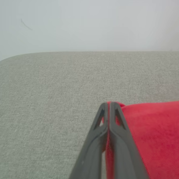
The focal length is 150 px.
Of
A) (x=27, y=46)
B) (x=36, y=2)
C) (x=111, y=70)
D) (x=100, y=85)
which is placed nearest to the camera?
(x=100, y=85)

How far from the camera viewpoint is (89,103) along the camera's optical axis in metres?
0.21

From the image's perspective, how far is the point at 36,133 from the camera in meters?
0.18

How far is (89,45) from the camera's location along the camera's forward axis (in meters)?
0.52

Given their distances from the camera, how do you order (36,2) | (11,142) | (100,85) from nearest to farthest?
(11,142)
(100,85)
(36,2)

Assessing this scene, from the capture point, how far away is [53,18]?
0.49 metres

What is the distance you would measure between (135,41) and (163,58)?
0.698ft

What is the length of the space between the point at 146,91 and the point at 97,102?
0.07 meters

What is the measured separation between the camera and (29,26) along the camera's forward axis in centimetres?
51.1

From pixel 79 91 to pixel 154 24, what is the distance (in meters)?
0.36

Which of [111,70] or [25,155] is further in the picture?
[111,70]

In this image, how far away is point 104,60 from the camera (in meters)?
0.31

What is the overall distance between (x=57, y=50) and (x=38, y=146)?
17.08 inches

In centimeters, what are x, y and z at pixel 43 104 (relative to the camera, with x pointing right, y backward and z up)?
(-6.5, -21.8, -2.1)

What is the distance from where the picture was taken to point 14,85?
271mm

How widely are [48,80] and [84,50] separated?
295 millimetres

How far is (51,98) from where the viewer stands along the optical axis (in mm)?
226

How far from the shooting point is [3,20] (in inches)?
20.16

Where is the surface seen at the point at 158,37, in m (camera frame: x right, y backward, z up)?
(0.221, -0.465, 0.168)

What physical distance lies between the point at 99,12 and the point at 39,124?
39.2cm

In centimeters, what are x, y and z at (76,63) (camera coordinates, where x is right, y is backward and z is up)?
(-2.4, -30.9, 5.1)

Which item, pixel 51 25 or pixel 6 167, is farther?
pixel 51 25

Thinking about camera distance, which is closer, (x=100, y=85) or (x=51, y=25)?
(x=100, y=85)
